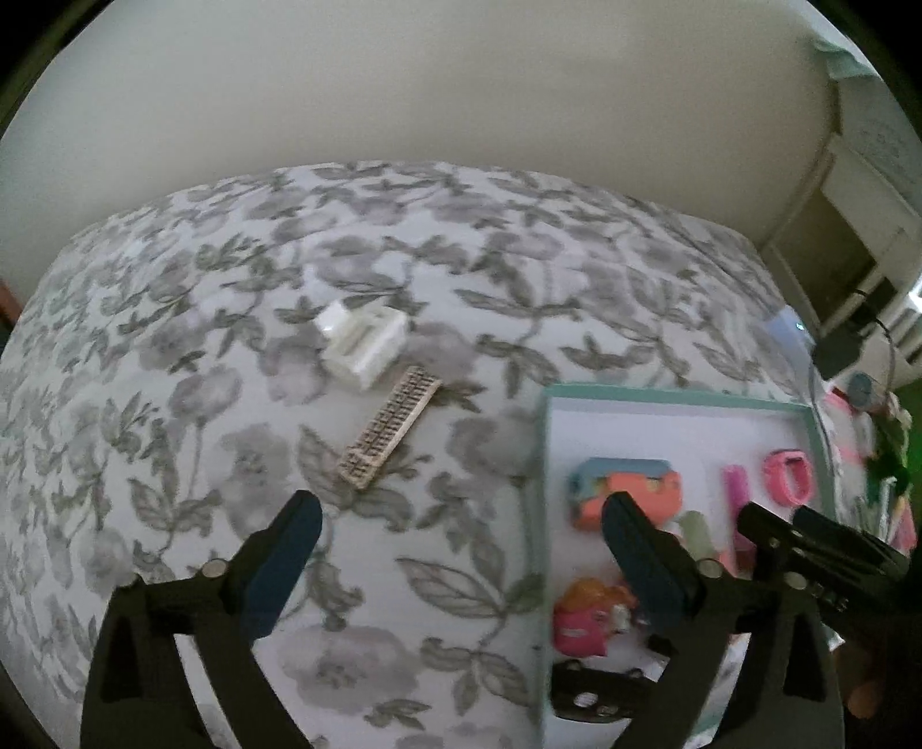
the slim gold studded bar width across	0.02 m
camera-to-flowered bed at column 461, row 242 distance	0.29 m
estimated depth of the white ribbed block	0.20 m
